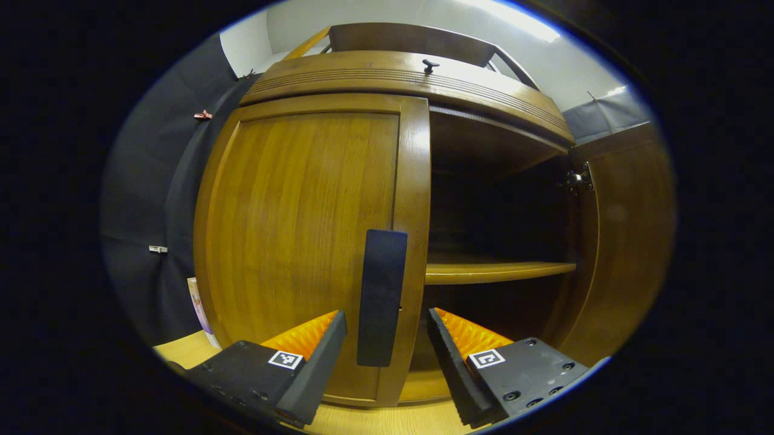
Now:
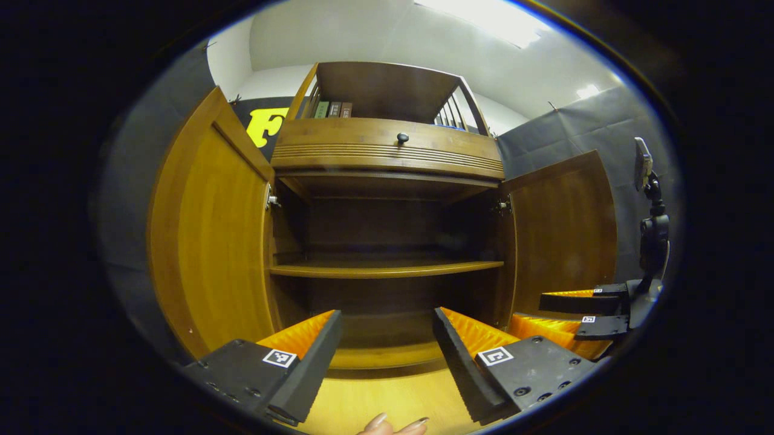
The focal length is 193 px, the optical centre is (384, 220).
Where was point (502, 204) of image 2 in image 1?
[577, 176]
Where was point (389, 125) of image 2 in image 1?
[411, 57]
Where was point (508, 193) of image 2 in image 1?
[584, 161]
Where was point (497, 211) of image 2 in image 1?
[569, 187]
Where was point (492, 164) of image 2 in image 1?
[557, 122]
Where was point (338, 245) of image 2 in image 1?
hidden
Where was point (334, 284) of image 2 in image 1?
hidden
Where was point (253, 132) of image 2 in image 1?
hidden
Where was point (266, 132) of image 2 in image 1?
hidden
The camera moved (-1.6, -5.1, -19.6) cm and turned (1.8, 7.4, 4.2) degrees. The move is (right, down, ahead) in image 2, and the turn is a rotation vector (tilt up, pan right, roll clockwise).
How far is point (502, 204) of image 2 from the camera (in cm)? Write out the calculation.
Same point in image 1: (577, 176)
Lens distortion: too large to triangulate
Depth by eye ≈ 42.5 cm
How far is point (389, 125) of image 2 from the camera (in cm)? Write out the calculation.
Same point in image 1: (411, 57)
Lens distortion: too large to triangulate
Depth by eye ≈ 41.8 cm
